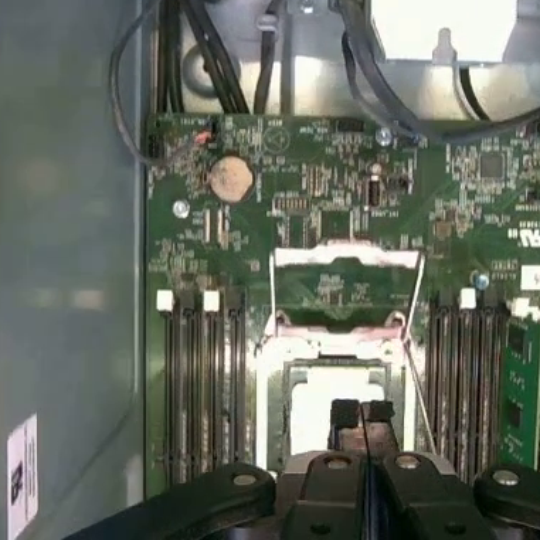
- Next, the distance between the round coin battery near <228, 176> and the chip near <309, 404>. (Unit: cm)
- 11.2 cm.
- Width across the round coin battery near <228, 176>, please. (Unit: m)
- 0.021 m.
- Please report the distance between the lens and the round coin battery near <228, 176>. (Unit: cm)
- 25.7 cm.
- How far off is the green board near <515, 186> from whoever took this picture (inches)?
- 10.6 in.
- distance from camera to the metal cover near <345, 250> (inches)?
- 10.5 in.
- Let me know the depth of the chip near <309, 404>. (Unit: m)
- 0.260 m.
